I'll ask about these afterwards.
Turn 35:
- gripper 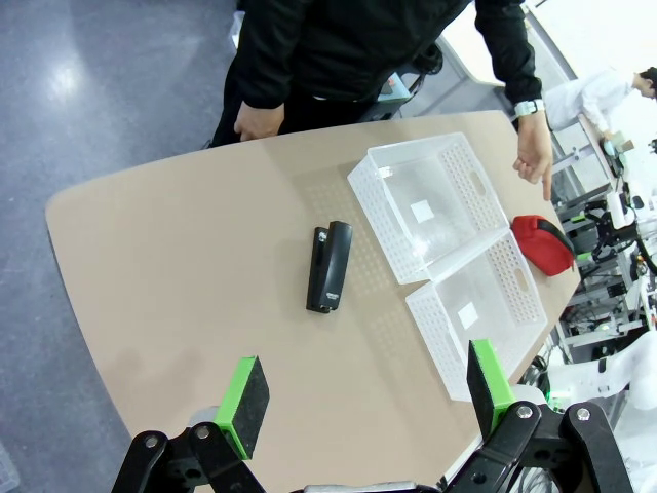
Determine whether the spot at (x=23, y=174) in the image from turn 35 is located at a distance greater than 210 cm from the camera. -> no
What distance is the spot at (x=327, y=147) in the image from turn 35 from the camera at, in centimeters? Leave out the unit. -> 58.1
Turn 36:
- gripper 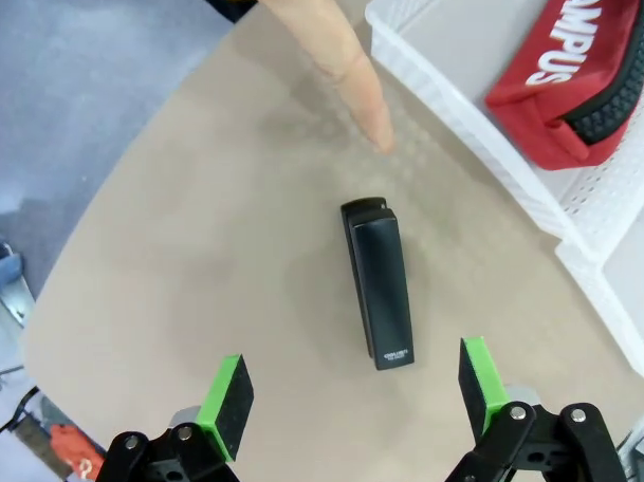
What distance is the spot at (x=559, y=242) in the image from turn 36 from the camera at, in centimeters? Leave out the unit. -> 28.0
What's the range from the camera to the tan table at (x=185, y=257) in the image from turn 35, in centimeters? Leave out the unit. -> 41.4
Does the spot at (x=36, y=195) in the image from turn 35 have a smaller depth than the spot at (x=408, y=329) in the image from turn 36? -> no
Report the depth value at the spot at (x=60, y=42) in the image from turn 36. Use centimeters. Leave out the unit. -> 106.9
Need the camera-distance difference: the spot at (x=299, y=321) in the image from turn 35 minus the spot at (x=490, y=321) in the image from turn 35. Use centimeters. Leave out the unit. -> -20.5
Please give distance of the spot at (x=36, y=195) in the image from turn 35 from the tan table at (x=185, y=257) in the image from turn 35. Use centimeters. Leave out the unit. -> 110.9
